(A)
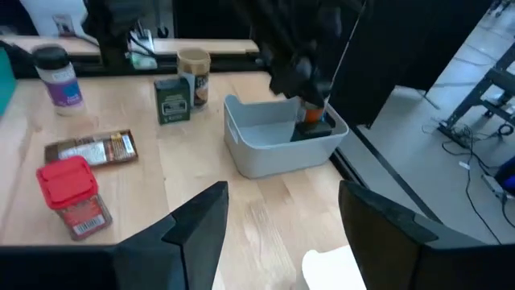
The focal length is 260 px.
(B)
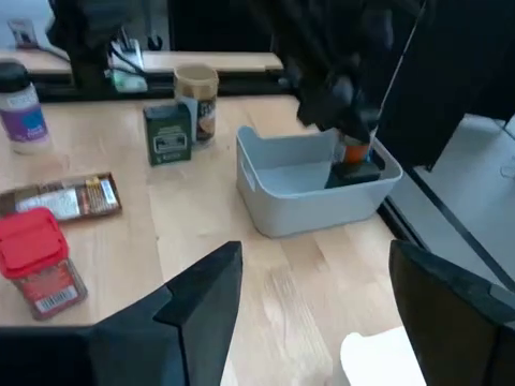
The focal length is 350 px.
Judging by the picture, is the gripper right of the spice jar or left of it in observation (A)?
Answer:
right
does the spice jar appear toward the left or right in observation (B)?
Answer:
left
